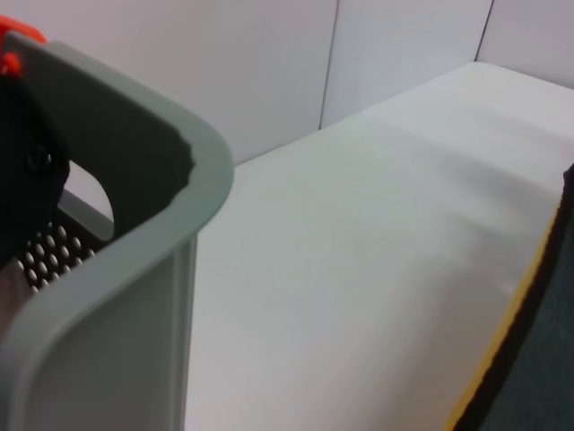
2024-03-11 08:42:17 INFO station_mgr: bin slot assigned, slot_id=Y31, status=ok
Assess if the point at (258, 275) is at a larger distance from the camera than the point at (520, 71). Nope.
Say how far the point at (520, 71) is from the pale wall near (224, 72). Answer in a sentence. The real-world distance between the point at (520, 71) and the pale wall near (224, 72) is approximately 53.9 centimetres.
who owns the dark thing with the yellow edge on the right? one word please unknown
Quick sanity check: the pale wall near (224, 72) more than 94 centimetres out from the camera? Nope.
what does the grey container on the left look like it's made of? it looks like it's made of plastic.
the point at (190, 13) or the point at (429, 150) nearer to camera
Answer in a sentence. The nearer to the camera, of the point at (190, 13) and the point at (429, 150), is the point at (190, 13).
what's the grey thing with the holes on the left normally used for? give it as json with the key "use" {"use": "holding and carrying things"}
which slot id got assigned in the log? the assigned slot id is Y31.
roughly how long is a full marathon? about 42 km
